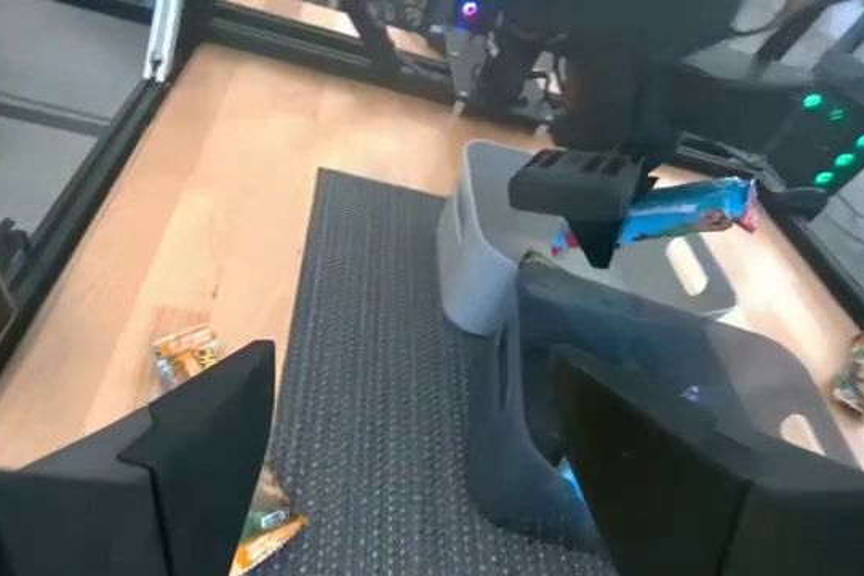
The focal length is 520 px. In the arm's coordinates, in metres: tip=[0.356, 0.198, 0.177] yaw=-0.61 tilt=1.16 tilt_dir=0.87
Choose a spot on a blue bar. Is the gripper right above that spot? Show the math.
Blue bar: pixel (688, 204)
Where the gripper would land: below the picture
Gap right in the picture ≈ 0.176 m
Gap up in the picture ≈ 0.168 m
Picture right, in the arm's axes = (cos(yaw), sin(yaw)) = (cos(-0.61), sin(-0.61)) = (0.820, -0.573)
Picture up, in the arm's axes = (-sin(yaw), cos(yaw)) = (0.573, 0.820)
Move = gap right × picture right + gap up × picture up = 0.176 × (0.820, -0.573) + 0.168 × (0.573, 0.820) = (0.241, 0.037) m
Goal = tip + move = (0.356, 0.198) + (0.241, 0.037) = (0.597, 0.235) m
Distance to move = √(0.241² + 0.037²) = 0.244 m
Lined up (within 0.02 m)? 0.244 ≥ 0.02, so no
